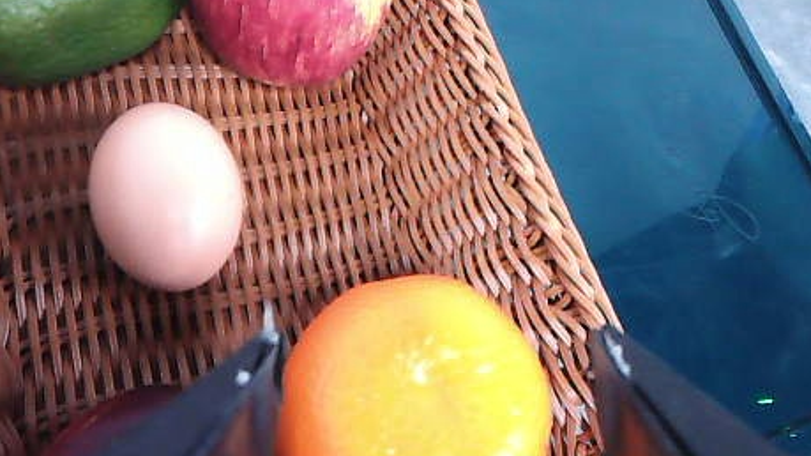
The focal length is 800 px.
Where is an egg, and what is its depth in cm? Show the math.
Position in the image: (165, 179)
Opposite edges: (166, 103), (166, 288)
Span in pixels = 288 - 103 = 185 px
Real span ≈ 5.7 cm
Depth = focal length · real span / span in pixels = 800 · 5.7 / 185 = 24.6 cm
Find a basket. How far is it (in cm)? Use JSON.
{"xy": [0, 324], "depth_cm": 23.2}
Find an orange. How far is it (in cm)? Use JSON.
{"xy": [416, 425], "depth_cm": 20.6}
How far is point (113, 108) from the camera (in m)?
0.284
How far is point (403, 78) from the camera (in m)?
0.306
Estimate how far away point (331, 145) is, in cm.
30.6
